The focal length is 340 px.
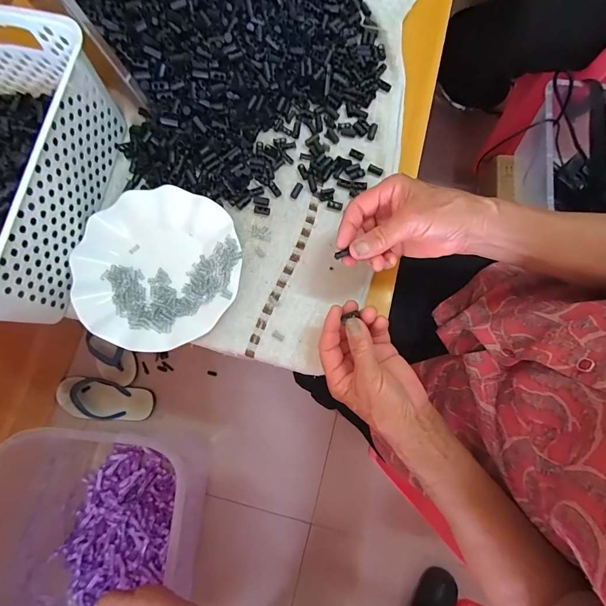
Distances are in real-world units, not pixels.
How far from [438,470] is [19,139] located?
22.27 inches

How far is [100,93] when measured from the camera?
387 millimetres

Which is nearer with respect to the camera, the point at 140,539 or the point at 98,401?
the point at 140,539

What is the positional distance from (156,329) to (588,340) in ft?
1.347

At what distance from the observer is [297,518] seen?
785mm

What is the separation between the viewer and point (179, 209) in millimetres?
410

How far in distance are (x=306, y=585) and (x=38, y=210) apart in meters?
0.865

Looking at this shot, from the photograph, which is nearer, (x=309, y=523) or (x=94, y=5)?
(x=94, y=5)

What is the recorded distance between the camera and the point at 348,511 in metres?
0.792

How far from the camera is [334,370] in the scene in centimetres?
33.3

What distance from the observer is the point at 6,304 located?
1.049 ft

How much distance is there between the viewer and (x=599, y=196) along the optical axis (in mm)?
615

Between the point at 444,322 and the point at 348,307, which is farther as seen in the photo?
the point at 444,322

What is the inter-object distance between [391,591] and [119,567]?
1.938 feet

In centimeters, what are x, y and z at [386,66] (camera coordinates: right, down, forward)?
(10.6, -30.0, 44.5)

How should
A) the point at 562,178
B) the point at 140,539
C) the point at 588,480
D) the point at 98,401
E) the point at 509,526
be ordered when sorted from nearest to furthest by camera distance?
the point at 588,480 < the point at 509,526 < the point at 562,178 < the point at 140,539 < the point at 98,401

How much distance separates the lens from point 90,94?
375mm

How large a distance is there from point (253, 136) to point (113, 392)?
0.709m

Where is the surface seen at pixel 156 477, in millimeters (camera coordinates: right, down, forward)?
(-336, 402, 785)

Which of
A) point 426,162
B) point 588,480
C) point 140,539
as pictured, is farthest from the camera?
point 426,162

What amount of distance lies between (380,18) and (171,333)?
1.582ft

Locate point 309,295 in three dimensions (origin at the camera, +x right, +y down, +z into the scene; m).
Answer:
(0.008, -0.008, 0.394)

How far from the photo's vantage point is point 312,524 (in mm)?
780
